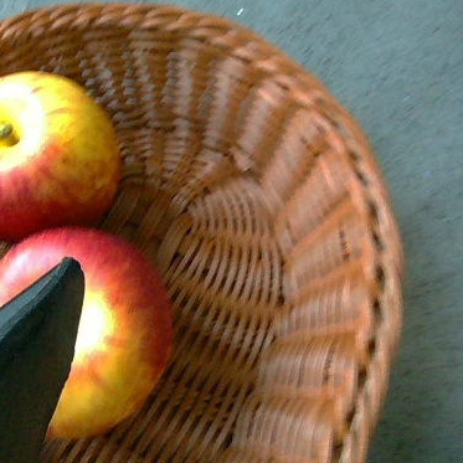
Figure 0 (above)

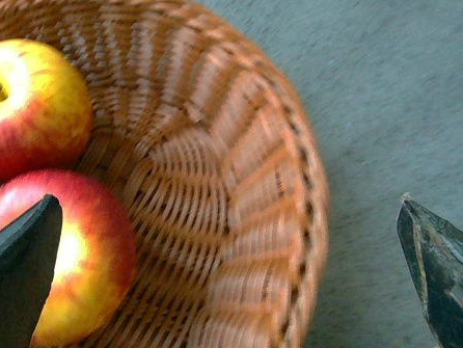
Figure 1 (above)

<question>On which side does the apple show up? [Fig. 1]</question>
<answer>left</answer>
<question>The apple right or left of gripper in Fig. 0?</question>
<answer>left</answer>
